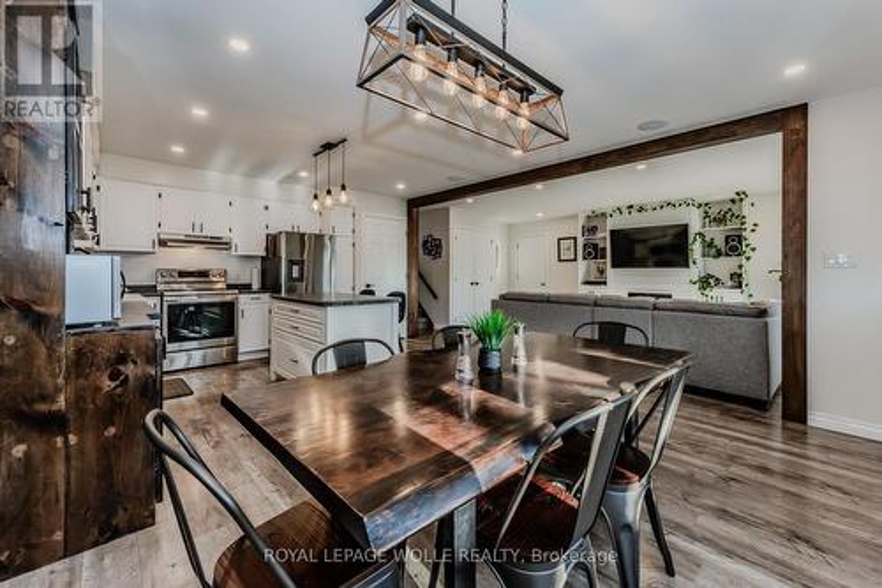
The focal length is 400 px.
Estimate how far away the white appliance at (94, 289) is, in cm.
179.4
